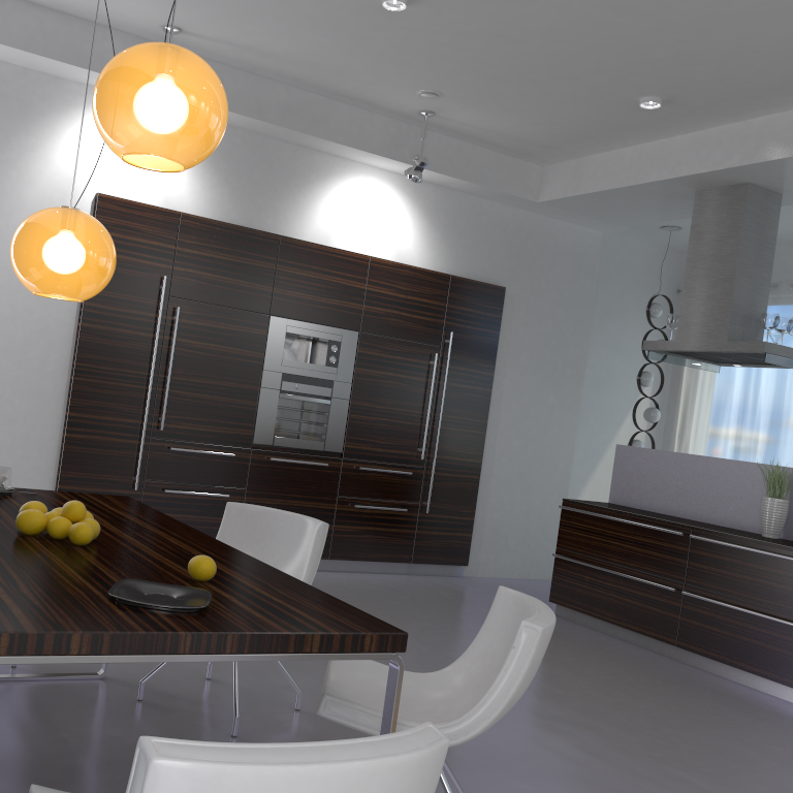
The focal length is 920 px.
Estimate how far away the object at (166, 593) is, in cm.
212.8
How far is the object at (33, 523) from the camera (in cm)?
272.0
